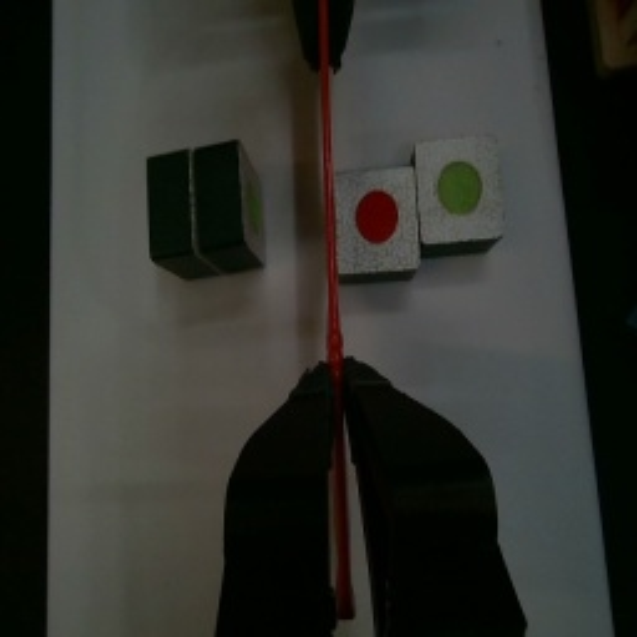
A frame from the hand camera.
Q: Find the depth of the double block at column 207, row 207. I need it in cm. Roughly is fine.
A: 15 centimetres.
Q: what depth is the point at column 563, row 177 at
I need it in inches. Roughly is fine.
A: 7 inches.
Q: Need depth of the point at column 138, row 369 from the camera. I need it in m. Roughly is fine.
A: 0.18 metres.
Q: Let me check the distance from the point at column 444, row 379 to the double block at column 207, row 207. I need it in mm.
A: 111 millimetres.
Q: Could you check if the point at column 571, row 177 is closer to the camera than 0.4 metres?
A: Yes.
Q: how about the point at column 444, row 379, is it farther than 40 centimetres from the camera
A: No.
